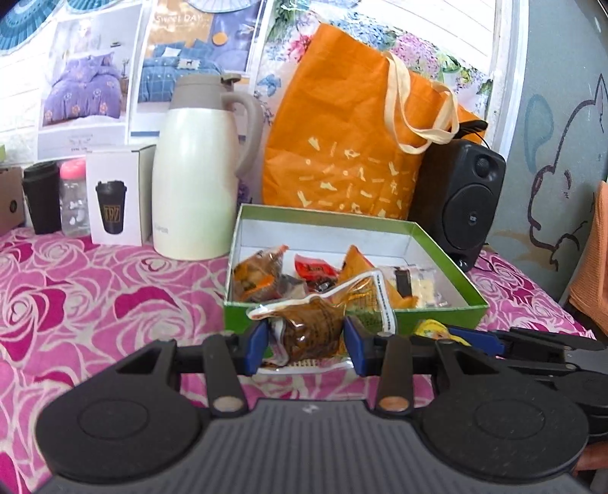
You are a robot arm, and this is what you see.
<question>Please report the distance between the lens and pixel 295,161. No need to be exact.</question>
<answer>39 centimetres</answer>
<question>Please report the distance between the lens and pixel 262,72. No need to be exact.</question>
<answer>38 centimetres</answer>
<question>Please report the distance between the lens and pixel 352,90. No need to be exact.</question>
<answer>36 centimetres</answer>
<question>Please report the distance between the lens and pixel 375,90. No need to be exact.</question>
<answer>37 centimetres</answer>
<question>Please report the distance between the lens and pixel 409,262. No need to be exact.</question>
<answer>45 centimetres</answer>
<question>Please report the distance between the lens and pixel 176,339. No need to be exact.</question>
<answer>24 centimetres</answer>
